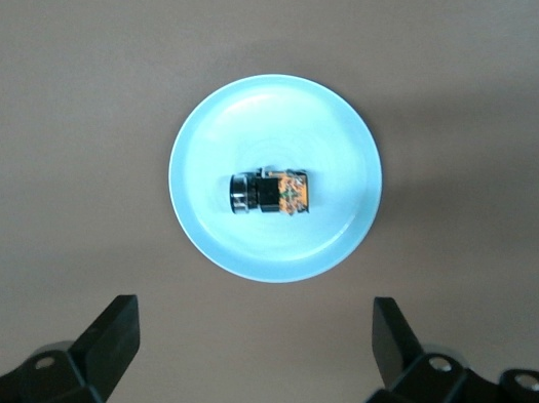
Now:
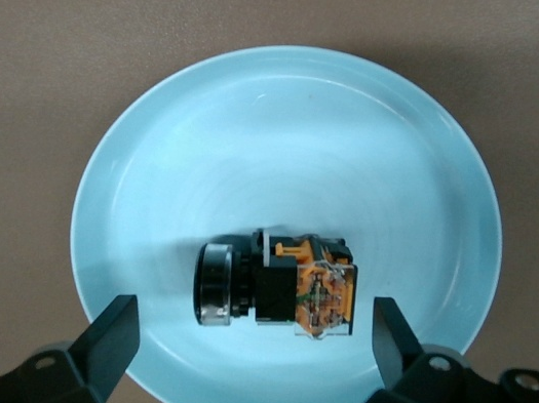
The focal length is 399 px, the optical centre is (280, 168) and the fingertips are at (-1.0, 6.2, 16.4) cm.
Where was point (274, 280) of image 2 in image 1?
[267, 184]
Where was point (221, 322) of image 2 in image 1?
[244, 211]
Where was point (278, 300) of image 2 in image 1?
[270, 195]
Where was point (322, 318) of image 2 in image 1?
[293, 204]
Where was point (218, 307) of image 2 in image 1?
[242, 203]
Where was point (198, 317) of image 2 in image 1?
[233, 208]
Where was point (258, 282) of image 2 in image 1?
[259, 186]
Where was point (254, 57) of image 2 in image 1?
[252, 81]
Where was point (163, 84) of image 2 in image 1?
[209, 97]
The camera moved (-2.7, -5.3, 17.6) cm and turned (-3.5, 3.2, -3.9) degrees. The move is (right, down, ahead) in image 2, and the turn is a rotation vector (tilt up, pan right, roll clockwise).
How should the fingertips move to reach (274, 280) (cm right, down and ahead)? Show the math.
In image 1: (267, 184)
Lens distortion: small
Without the rotation = (267, 184) rotated by (3.5, -3.2, 3.9) degrees = (244, 158)
Parallax in y = 158 - 280 = -122 px
Pixels from centre = 158 - 168 = -10 px
Depth = (focal length × move down - pixels from centre × move ahead) / parallax = (399 × (-5.3) - (-10) × 17.6) / (-122) = (-2114.7 - (-176)) / (-122) = -1938.7 / (-122) = 15.9 cm
Right of the camera = (x - centre x) × depth / focal length = (274 - 280) × 15.9 / 399 = -0.2 cm
Down from the camera = (y - centre y) × depth / focal length = (280 - 168) × 15.9 / 399 = 4.5 cm
Offset = (right, down, depth) - fingertips = (-0.2, 4.5, 15.9) - (-1.0, 6.2, 16.4) = (0.8, -1.7, -0.5) cm
Between the fingers? no
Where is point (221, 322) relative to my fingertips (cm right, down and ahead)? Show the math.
In image 1: (244, 211)
Lens distortion: small
Without the rotation = (244, 211) rotated by (3.5, -3.2, 3.9) degrees = (220, 183)
Parallax in y = 183 - 322 = -139 px
Pixels from centre = 183 - 168 = 15 px
Depth = (focal length × move down - pixels from centre × move ahead) / parallax = (399 × (-5.3) - 15 × 17.6) / (-139) = (-2114.7 - 264) / (-139) = -2378.7 / (-139) = 17.1 cm
Right of the camera = (x - centre x) × depth / focal length = (221 - 280) × 17.1 / 399 = -2.5 cm
Down from the camera = (y - centre y) × depth / focal length = (322 - 168) × 17.1 / 399 = 6.6 cm
Offset = (right, down, depth) - fingertips = (-2.5, 6.6, 17.1) - (-1.0, 6.2, 16.4) = (-1.5, 0.4, 0.7) cm
Between the fingers? maybe
